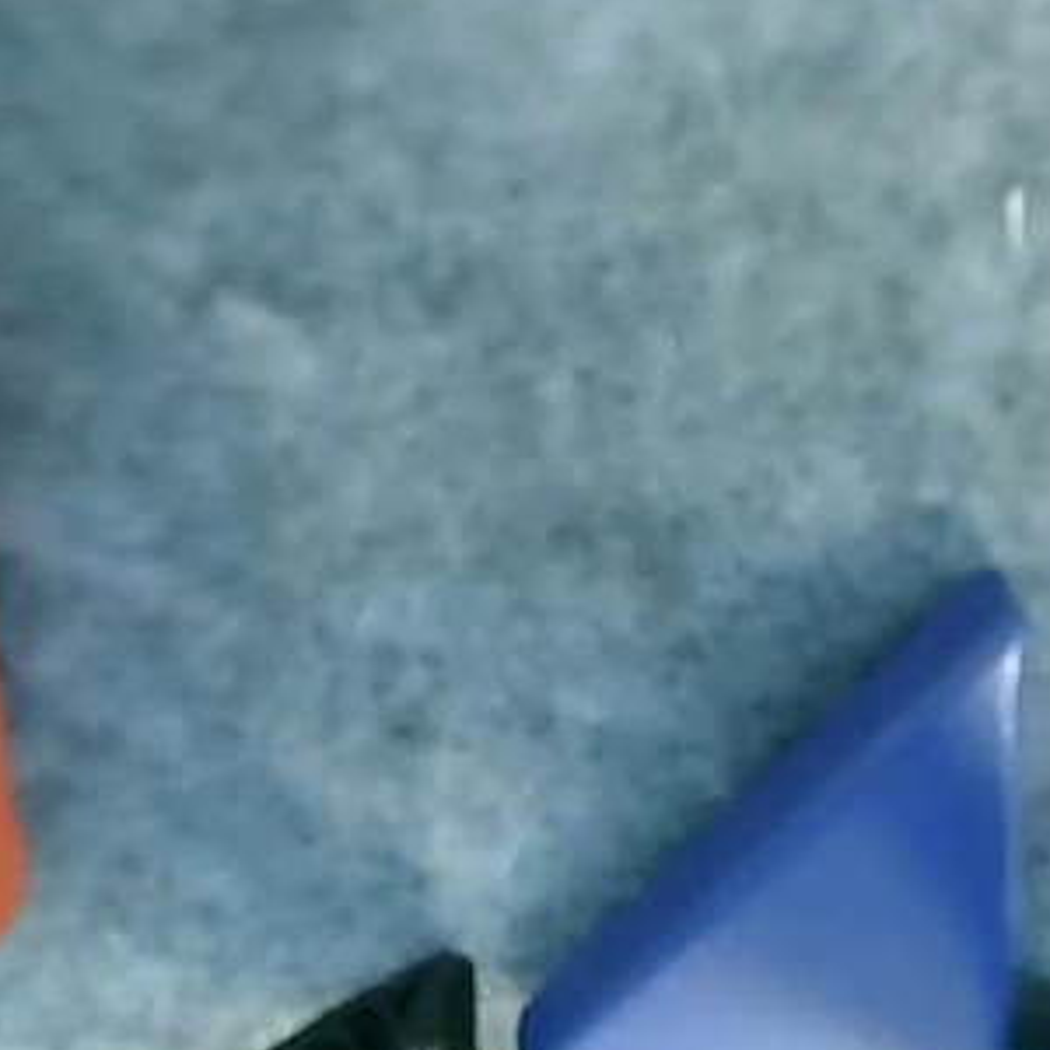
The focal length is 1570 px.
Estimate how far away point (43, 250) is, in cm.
9.6
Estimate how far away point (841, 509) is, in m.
0.102
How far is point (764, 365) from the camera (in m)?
0.098
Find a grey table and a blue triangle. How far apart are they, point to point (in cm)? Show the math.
Grey table: at (582, 292), depth ≈ 9.7 cm
Blue triangle: at (827, 922), depth ≈ 10.6 cm
Offset in the image plane ≈ 4.3 cm
Depth offset = 10.6 − 9.7 = 0.9 cm
Straight-line distance = √(offset in the image plane² + depth offset²) = √(4.3² + 0.9²) = 4.4 cm
